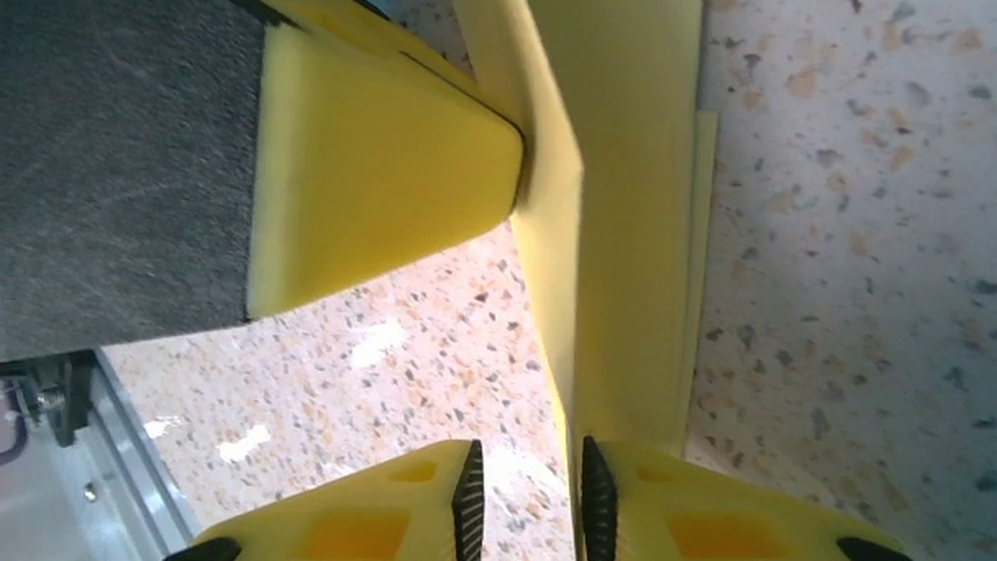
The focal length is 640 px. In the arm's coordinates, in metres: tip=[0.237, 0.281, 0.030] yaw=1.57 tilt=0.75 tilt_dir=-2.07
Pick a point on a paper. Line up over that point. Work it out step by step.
Paper: pixel (620, 79)
Spot straight below the gripper: (596, 432)
Offset right in the picture ≈ 0.004 m
Offset up in the picture ≈ 0.057 m
Picture right, in the arm's axes = (cos(yaw), sin(yaw)) = (cos(1.57), sin(1.57)) = (0.001, 1.000)
Picture up, in the arm's axes = (-sin(yaw), cos(yaw)) = (-1.000, 0.001)
Move = offset right × picture right + offset up × picture up = 0.004 × (0.001, 1.000) + 0.057 × (-1.000, 0.001) = (-0.057, 0.004) m
Goal = tip + move = (0.237, 0.281) + (-0.057, 0.004) = (0.180, 0.285) m
Distance to move = √((-0.057)² + 0.004²) = 0.057 m
Lined up before the move (within 0.02 m)? 0.057 ≥ 0.02, so no
